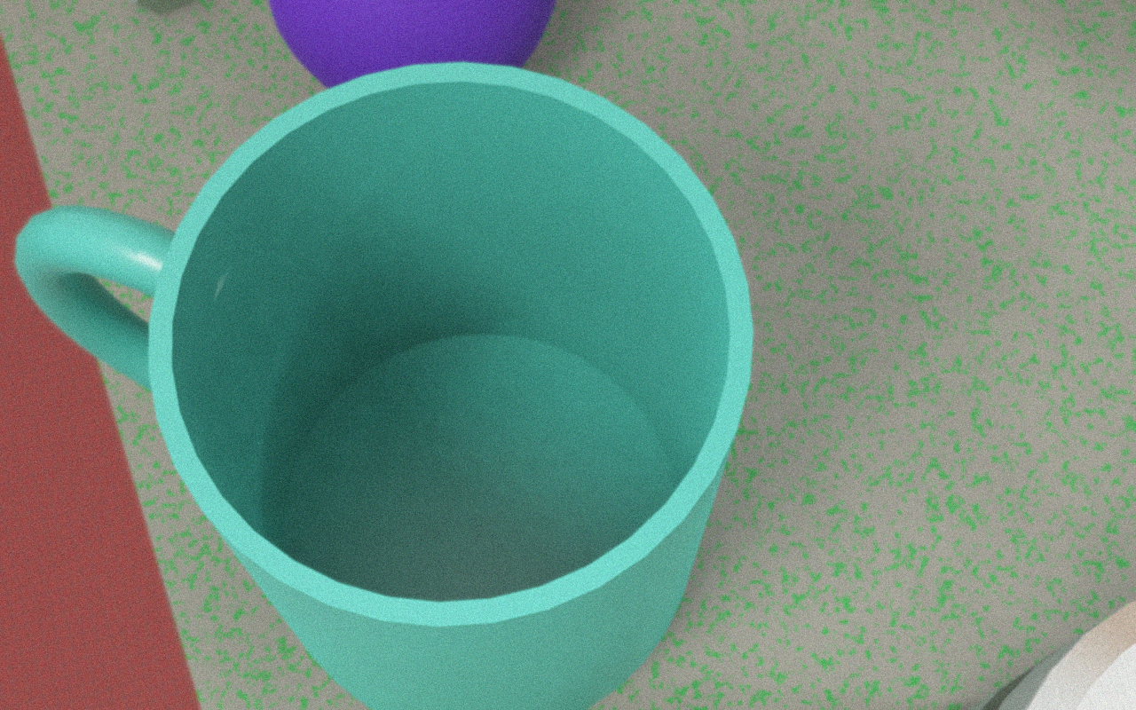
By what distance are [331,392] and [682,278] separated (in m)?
0.09

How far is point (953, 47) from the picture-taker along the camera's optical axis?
13.74 inches

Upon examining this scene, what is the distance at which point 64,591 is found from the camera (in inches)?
43.64

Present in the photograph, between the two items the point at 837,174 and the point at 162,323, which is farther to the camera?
the point at 837,174

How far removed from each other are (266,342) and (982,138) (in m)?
0.16

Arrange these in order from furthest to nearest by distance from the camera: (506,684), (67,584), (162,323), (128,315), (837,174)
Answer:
(67,584) > (837,174) > (128,315) > (506,684) > (162,323)

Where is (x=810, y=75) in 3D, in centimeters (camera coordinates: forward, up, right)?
(34.6, 5.8, 5.0)

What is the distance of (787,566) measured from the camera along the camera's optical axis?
0.31 meters

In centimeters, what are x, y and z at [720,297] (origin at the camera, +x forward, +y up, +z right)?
(22.6, 0.8, 2.1)

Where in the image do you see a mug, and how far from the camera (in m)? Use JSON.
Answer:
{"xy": [437, 375], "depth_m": 0.319}

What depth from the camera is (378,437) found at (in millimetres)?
314

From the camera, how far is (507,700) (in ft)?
0.86

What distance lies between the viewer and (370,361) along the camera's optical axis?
0.32 metres

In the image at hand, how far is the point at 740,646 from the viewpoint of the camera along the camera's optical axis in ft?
1.00

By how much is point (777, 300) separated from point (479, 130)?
0.10 m

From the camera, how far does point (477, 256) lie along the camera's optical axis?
0.29 meters

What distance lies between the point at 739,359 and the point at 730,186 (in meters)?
0.13

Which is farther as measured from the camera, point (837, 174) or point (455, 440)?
point (837, 174)
